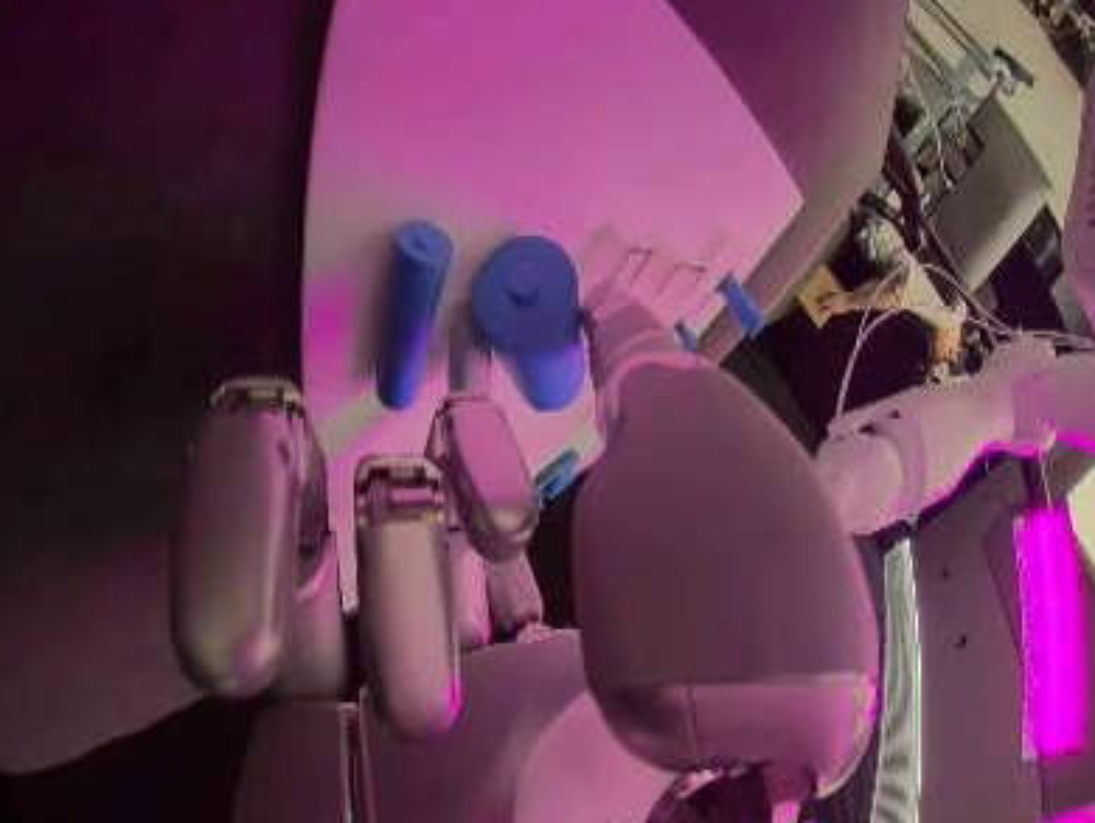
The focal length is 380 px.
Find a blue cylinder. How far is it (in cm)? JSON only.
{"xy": [422, 251], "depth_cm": 8.1}
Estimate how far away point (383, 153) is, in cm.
7.0
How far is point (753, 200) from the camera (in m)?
0.210
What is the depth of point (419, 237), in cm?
8.3
